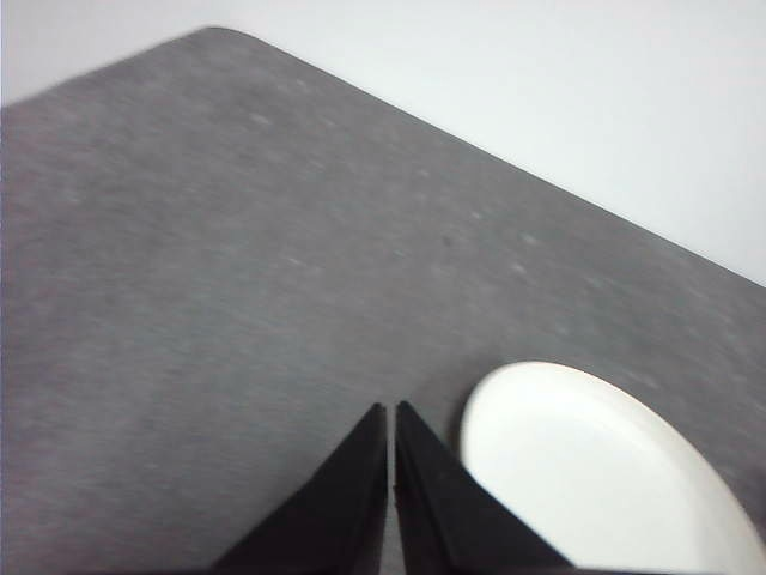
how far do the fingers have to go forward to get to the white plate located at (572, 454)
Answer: approximately 18.9 cm
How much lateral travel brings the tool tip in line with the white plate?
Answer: right 11.6 cm
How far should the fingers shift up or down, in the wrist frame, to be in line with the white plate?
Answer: down 15.4 cm
